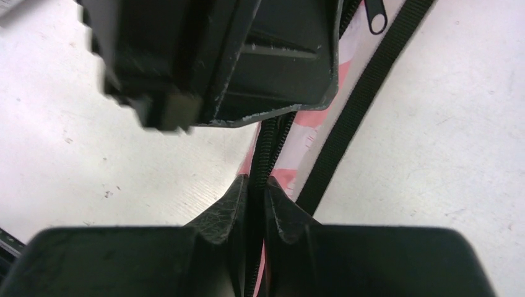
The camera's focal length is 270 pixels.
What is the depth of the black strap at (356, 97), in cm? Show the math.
Actual size: about 2.6 cm
Edge pixels: (349, 94), (369, 105)
Size in pixels = sqrt((369 - 349)^2 + (105 - 94)^2) = 23 px
Distance = focal length * actual size / size in pixels = 270 * 2.6 / 23 = 30.5 cm
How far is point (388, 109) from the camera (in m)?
0.299
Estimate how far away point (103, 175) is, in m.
0.322
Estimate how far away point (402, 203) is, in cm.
29.4
